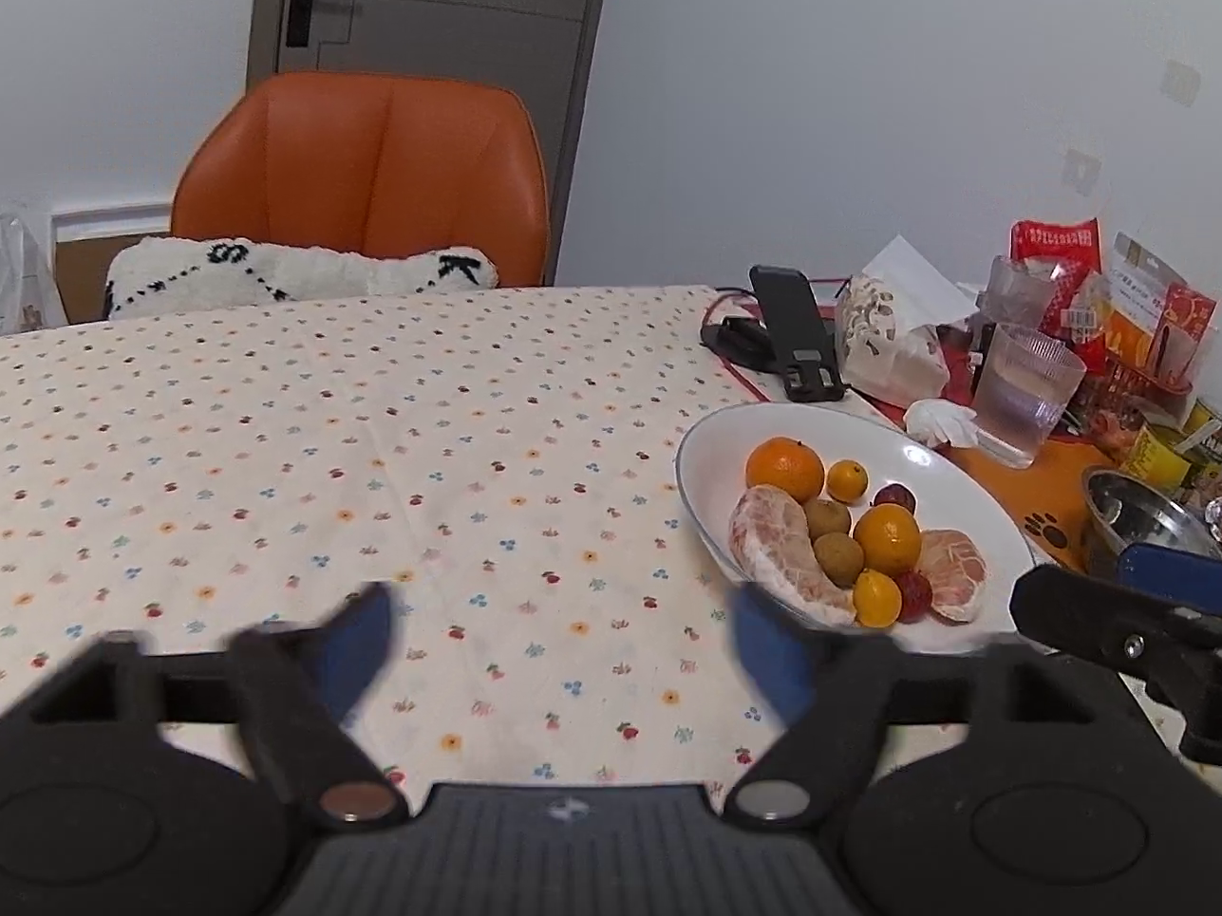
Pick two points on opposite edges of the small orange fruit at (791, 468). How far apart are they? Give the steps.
Physical span ≈ 4.4 cm
Edges: (748, 456), (825, 479)
Span in the image = √((825 − 748)² + (479 − 456)²) = 80 px
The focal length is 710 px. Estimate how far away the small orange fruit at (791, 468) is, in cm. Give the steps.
Distance = focal length × physical span ÷ span in the image = 710 × 4.4 ÷ 80 = 39.1 cm
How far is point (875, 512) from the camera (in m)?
0.33
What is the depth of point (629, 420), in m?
0.45
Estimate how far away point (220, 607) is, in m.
0.26
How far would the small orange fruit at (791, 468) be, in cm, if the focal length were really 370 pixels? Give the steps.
Distance = focal length × physical span ÷ span in the image = 370 × 4.4 ÷ 80 = 20.4 cm
